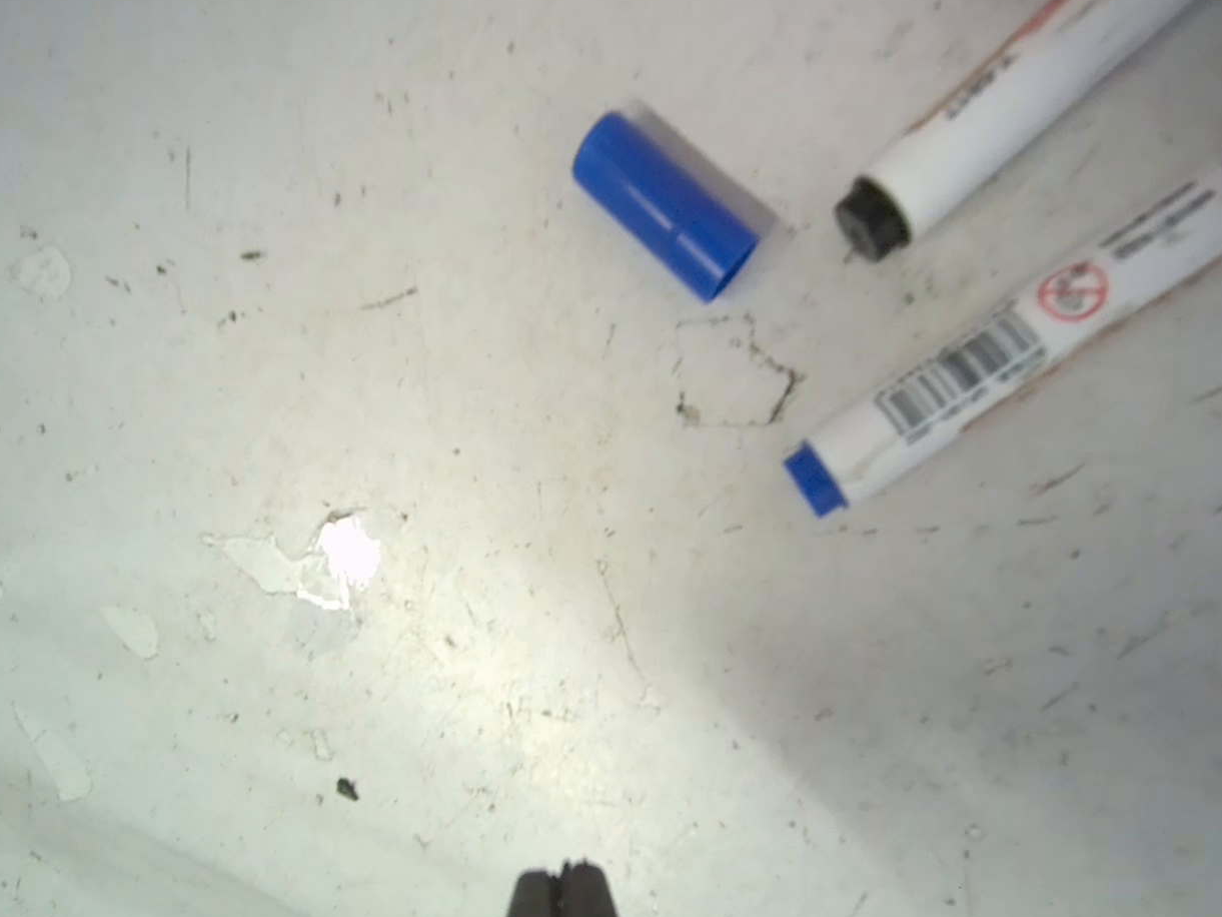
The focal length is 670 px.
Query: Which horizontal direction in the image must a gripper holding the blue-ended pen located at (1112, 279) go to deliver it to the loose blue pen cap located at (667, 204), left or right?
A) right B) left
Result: B) left
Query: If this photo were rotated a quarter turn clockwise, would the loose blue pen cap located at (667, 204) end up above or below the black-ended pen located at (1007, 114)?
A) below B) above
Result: B) above
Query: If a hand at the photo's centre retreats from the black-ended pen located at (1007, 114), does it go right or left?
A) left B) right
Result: A) left
